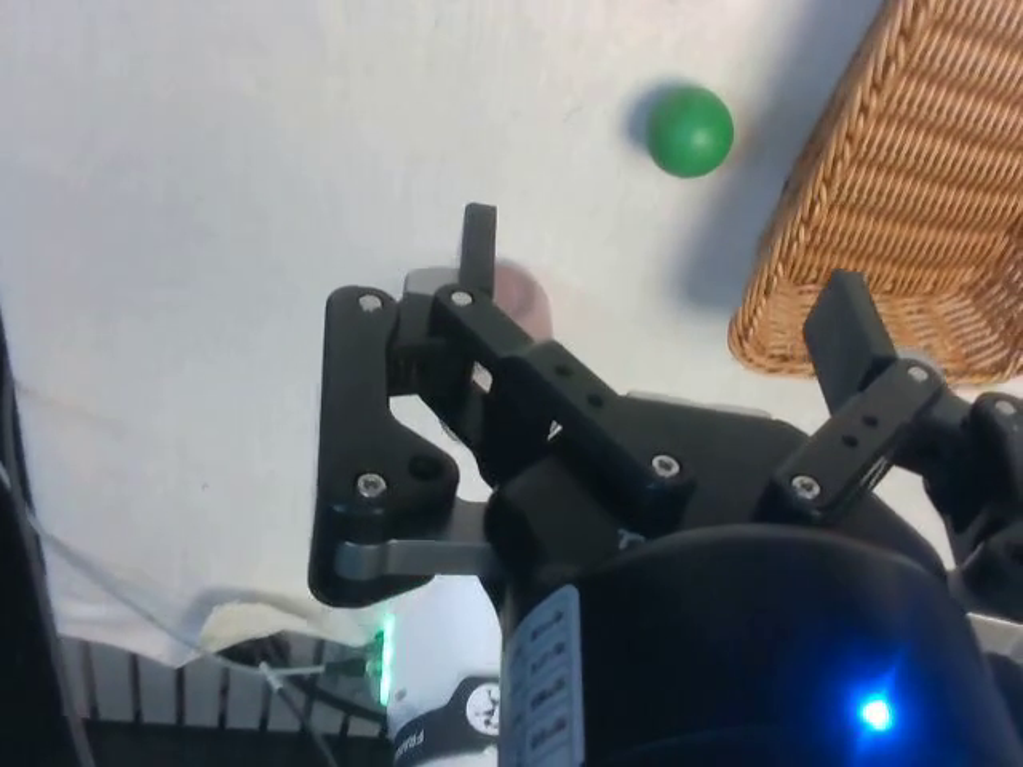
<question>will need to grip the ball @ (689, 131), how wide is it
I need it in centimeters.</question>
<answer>4.1 centimeters</answer>
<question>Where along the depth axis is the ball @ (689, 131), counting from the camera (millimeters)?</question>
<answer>476 millimeters</answer>
